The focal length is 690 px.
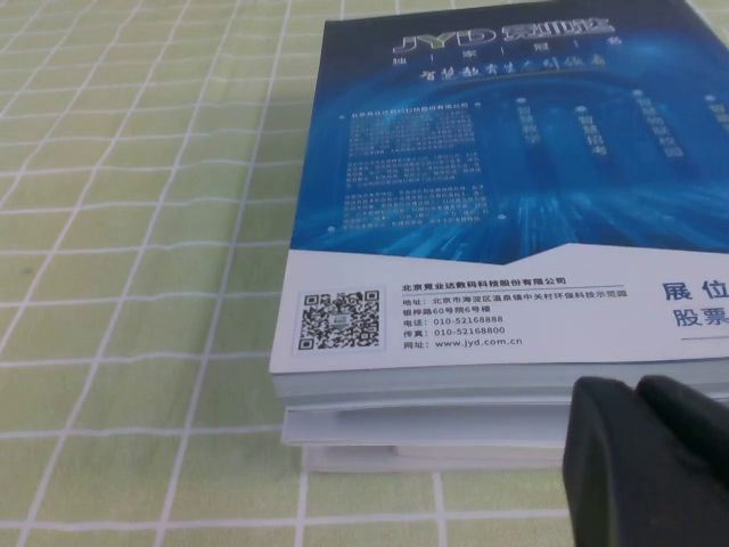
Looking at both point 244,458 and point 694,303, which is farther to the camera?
point 244,458

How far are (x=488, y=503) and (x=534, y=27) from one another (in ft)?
0.890

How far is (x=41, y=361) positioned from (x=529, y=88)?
26.0 cm

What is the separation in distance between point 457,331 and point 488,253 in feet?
0.130

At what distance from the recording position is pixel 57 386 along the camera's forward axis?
0.968 ft

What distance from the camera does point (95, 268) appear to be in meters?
0.355

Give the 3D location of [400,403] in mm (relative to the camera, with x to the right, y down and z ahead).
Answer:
(14, 39, 225)

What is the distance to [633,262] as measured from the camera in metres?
0.236

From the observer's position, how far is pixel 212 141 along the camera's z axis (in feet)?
1.465

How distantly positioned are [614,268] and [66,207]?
1.000 ft

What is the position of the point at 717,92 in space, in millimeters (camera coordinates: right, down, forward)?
(163, -86, 316)

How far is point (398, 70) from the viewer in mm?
371

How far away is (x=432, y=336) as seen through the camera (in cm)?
22.0

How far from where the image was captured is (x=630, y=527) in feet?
0.229

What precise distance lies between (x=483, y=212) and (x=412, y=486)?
105 mm

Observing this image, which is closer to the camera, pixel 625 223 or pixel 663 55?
pixel 625 223

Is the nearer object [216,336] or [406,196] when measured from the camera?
[406,196]

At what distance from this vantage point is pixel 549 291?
0.230 m

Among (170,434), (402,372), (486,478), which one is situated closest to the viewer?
(402,372)

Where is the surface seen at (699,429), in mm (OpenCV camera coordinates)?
(46, 20, 94)

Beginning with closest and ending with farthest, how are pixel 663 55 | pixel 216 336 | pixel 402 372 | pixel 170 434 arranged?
pixel 402 372 < pixel 170 434 < pixel 216 336 < pixel 663 55

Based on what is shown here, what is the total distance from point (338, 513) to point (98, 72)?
0.437 meters

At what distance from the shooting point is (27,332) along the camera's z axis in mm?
322
